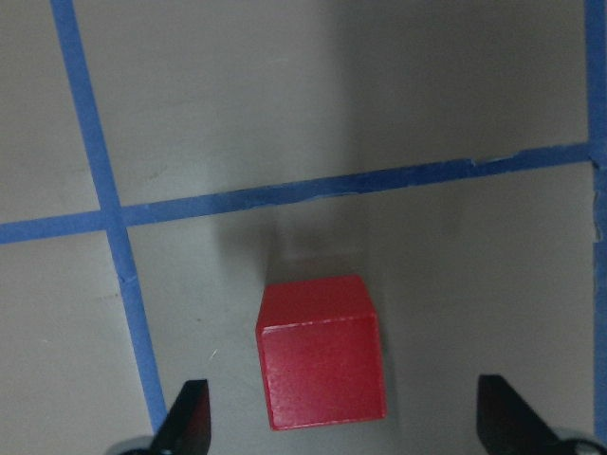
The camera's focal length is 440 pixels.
**How far is the red block at pixel (322,355) from the end effector fingertips? Round it.**
2 cm

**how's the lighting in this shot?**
Fairly dim, with soft shadows.

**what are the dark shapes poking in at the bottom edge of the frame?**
They look like the gripper's own fingers.

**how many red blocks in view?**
There is one red block.

